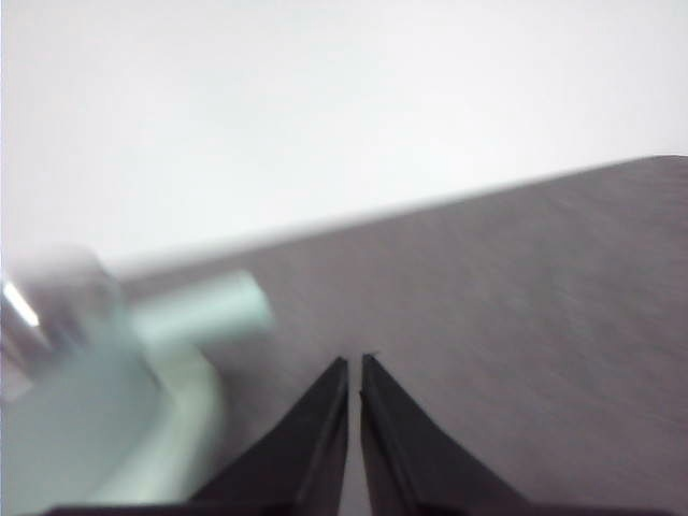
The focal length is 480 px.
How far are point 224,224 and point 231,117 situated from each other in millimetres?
162

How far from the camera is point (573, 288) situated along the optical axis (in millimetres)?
429

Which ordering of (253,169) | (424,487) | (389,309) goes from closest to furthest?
(424,487) → (389,309) → (253,169)

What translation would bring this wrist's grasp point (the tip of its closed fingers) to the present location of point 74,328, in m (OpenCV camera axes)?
(-0.144, 0.008, 0.128)

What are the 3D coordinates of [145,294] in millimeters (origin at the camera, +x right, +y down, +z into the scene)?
(-269, 49, 631)

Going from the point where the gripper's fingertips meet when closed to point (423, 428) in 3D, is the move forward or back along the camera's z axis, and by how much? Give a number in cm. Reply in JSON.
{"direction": "back", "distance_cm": 3.7}

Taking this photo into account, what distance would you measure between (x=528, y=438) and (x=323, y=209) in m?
0.508

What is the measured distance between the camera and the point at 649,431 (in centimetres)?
27.8

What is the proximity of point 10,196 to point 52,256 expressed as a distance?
106 millimetres

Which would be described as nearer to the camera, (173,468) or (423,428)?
(423,428)

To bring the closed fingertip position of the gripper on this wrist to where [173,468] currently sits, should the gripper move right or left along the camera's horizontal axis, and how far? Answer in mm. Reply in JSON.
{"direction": "left", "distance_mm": 103}

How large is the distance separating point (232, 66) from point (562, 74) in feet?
1.483

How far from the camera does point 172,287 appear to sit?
0.631m

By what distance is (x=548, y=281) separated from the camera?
450 millimetres

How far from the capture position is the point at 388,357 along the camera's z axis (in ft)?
1.300

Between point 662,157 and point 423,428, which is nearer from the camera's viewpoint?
point 423,428

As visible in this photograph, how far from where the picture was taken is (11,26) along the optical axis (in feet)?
2.090

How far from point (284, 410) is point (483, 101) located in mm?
519

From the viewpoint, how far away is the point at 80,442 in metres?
0.254

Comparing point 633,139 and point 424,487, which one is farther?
point 633,139

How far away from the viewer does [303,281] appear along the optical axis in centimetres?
56.6

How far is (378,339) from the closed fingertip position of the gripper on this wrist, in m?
0.303

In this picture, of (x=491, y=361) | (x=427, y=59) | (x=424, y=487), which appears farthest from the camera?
(x=427, y=59)

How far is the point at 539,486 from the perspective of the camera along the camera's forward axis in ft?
0.862

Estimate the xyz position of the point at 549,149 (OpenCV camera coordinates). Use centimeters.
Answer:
(28.5, -15.4, 70.4)

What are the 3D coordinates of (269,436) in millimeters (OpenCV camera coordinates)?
(-14, 31, 84)

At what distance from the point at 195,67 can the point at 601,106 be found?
565mm
